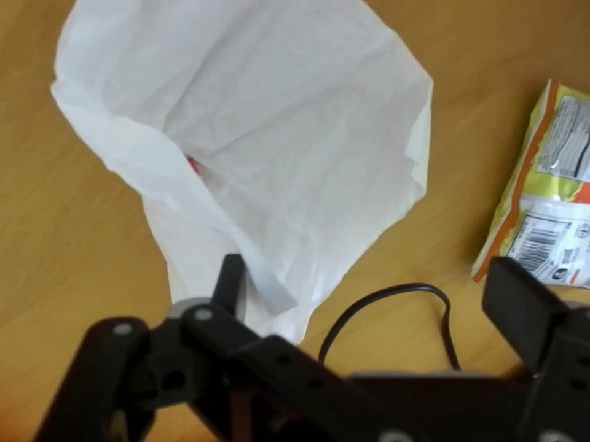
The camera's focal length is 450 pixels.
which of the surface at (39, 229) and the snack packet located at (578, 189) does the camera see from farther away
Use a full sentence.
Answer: Measured from the camera, the farther of the surface at (39, 229) and the snack packet located at (578, 189) is the snack packet located at (578, 189).
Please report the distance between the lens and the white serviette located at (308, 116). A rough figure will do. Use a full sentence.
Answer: The white serviette located at (308, 116) is at a depth of 221 mm.
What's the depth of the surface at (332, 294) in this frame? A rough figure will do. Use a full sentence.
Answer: The camera's distance to the surface at (332, 294) comes out to 271 mm.
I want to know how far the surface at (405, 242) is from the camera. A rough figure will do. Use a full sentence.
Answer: The surface at (405, 242) has a depth from the camera of 273 mm.
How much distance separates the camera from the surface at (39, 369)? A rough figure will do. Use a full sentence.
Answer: The z-distance from the camera to the surface at (39, 369) is 228 mm.
